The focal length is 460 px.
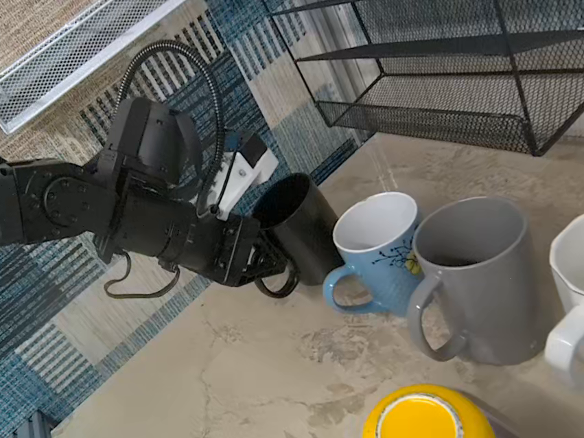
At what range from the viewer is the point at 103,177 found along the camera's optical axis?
374 millimetres

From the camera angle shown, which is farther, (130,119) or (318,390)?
(318,390)

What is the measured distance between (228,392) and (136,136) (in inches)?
11.93

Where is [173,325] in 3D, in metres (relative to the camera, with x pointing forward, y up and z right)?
(0.682, -0.153, -0.183)

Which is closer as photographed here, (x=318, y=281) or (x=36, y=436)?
(x=318, y=281)

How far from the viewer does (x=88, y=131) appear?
63.6 cm

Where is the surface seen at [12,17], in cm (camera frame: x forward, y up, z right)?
(55.7, 24.4, -36.0)

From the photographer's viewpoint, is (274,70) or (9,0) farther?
(274,70)

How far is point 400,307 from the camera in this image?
19.51 inches

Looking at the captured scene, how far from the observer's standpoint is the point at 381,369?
47.3cm

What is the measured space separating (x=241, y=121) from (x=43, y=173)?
18.52 inches

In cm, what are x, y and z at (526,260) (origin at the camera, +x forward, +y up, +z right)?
(37.5, -3.0, 16.6)

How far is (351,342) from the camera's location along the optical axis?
51.5 centimetres

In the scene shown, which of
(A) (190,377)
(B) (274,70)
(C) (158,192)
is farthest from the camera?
(B) (274,70)

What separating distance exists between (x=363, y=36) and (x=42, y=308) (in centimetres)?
62.4

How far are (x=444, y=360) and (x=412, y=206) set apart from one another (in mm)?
136

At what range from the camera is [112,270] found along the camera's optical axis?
698 mm

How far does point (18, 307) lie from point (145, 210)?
0.39 m

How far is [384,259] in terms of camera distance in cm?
44.9

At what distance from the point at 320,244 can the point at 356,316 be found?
91 millimetres

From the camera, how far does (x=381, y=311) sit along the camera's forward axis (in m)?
0.53

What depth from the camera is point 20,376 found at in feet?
2.11

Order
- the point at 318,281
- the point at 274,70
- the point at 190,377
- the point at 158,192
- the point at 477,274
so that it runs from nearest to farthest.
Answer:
the point at 477,274 < the point at 158,192 < the point at 318,281 < the point at 190,377 < the point at 274,70
